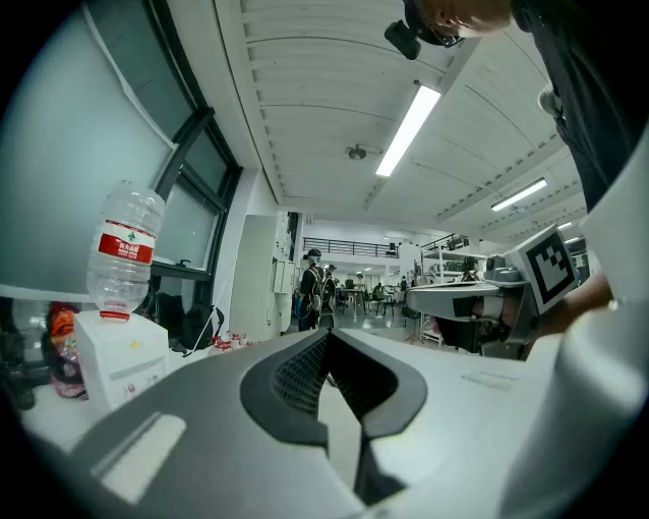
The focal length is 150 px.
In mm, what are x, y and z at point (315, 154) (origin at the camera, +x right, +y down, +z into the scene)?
(-125, -1470, 1889)

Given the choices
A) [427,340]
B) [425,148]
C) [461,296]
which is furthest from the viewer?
[427,340]

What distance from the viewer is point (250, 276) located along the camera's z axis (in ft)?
5.085

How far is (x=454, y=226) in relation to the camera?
310.3 centimetres

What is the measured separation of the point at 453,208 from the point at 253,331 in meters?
4.129

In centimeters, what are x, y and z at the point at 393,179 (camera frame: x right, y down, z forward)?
(112.6, -131.2, 222.3)

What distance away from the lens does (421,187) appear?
90.02 inches

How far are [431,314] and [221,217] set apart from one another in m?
2.032

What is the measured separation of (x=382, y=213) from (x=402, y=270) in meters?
1.534

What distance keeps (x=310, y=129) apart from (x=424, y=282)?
320.6 centimetres

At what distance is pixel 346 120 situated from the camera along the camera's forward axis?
134.3 cm

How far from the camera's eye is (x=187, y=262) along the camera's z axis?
3.755 feet

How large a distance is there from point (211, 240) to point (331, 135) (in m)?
1.877

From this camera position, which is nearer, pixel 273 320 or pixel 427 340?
pixel 273 320

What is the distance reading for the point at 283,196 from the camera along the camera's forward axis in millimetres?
2971

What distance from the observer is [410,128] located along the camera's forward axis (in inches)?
42.61

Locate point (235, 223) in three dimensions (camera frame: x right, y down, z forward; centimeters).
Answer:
(-104.1, -41.9, 163.0)

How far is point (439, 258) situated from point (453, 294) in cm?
314.0

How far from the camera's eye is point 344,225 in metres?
4.096

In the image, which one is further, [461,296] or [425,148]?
[425,148]

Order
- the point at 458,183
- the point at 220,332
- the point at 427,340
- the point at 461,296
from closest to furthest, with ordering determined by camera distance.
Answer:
1. the point at 461,296
2. the point at 220,332
3. the point at 458,183
4. the point at 427,340

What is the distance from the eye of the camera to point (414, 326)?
264.6 centimetres

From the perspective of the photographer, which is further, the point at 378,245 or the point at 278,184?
the point at 378,245
